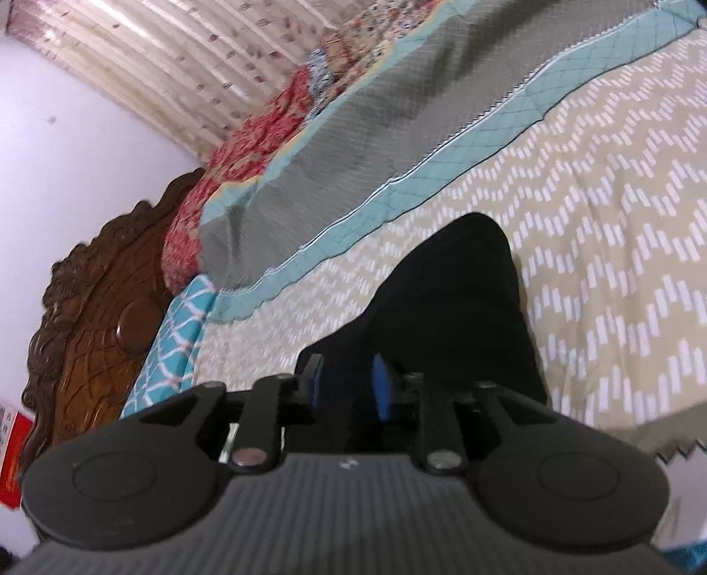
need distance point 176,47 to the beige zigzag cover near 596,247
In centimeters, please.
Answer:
163.2 cm
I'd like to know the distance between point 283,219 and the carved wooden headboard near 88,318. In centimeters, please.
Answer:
81.3 cm
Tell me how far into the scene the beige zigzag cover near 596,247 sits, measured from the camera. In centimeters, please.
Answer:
16.5 cm
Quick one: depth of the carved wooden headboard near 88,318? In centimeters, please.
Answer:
88.6 cm
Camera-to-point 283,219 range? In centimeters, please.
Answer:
76.7 cm
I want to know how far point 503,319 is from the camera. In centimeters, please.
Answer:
14.8 cm
